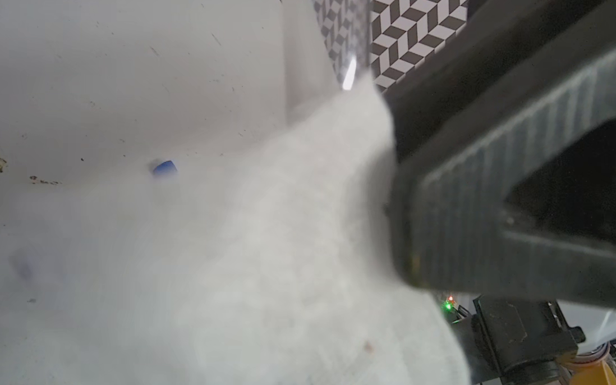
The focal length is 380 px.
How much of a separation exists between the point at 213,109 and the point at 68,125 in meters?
0.14

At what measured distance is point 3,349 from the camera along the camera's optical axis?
0.18 meters

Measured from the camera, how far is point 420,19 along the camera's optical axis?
1.998 ft

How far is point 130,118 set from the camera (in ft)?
0.97

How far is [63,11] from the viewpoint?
0.952 feet

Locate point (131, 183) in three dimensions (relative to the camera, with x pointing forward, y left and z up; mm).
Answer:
(271, 128, 6)

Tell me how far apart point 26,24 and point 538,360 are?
0.49 meters

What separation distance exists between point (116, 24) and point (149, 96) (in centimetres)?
7.4

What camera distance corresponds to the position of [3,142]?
0.22m

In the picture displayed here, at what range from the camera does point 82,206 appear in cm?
23.9

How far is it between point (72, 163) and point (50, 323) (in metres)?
0.10

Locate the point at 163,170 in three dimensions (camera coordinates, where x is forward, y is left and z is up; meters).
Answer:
(0.296, 0.114, 0.017)

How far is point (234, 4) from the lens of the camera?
0.50m

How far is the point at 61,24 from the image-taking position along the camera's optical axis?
285 millimetres

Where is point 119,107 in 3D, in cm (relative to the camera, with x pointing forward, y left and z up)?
(29.2, 14.9, 6.3)

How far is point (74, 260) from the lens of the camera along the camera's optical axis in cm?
22.3
